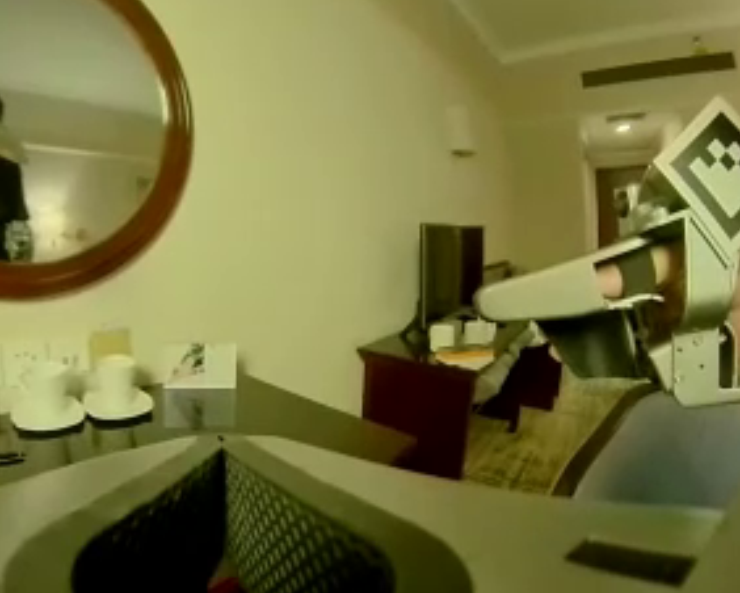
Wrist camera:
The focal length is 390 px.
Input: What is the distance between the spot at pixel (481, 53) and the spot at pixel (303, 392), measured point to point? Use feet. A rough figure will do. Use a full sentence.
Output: As the crow flies, the spot at pixel (481, 53) to the spot at pixel (303, 392) is 10 ft.
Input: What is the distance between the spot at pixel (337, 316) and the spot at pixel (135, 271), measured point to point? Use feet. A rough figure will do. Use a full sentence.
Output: As the crow flies, the spot at pixel (337, 316) to the spot at pixel (135, 271) is 3 ft.
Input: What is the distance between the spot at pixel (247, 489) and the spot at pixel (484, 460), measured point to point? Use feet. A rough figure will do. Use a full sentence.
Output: As the crow flies, the spot at pixel (247, 489) to the spot at pixel (484, 460) is 8 ft.
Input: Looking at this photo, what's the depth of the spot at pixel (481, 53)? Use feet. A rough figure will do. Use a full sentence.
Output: The spot at pixel (481, 53) is at a depth of 10 ft.
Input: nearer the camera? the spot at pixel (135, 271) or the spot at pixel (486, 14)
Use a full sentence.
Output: Depth-wise, of the spot at pixel (135, 271) and the spot at pixel (486, 14), the nearer is the spot at pixel (135, 271).
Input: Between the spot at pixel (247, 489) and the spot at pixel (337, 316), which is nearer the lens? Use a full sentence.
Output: Of the spot at pixel (337, 316) and the spot at pixel (247, 489), the lower depth value goes to the spot at pixel (247, 489).
